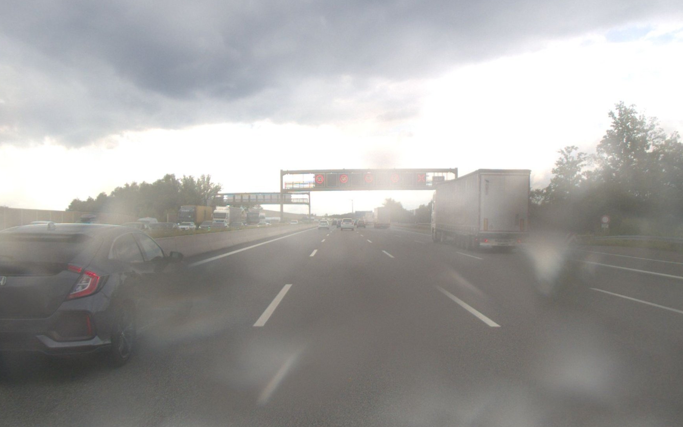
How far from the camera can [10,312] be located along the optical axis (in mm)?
4409

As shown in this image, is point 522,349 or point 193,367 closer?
point 193,367

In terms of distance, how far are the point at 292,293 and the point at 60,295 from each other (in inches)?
335

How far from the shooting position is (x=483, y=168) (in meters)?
30.4

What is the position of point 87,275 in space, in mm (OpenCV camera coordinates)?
(-2312, 536, 5796)

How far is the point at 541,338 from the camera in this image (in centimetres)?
831

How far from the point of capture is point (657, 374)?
21.0 ft

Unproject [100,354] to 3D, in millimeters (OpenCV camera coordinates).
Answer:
(-2279, 1270, 6020)

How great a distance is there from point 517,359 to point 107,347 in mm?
4362

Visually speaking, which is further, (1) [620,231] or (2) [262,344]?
(1) [620,231]

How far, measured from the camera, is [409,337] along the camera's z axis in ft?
27.4

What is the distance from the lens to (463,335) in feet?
27.9

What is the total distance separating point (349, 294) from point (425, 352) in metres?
5.71

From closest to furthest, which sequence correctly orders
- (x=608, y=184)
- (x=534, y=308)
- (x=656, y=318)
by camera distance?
(x=656, y=318)
(x=534, y=308)
(x=608, y=184)

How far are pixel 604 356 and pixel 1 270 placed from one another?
6.23 meters

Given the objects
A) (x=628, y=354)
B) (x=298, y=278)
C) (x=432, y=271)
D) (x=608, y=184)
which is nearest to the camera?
(x=628, y=354)

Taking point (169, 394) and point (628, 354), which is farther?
point (628, 354)

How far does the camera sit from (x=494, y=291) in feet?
45.9

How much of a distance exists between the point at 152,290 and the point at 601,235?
185 ft

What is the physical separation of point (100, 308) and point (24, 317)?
1542mm

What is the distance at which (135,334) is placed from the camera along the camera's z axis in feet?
23.0

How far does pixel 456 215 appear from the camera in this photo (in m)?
37.5

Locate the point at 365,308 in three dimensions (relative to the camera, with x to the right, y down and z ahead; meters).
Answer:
(0.42, 1.59, 11.09)
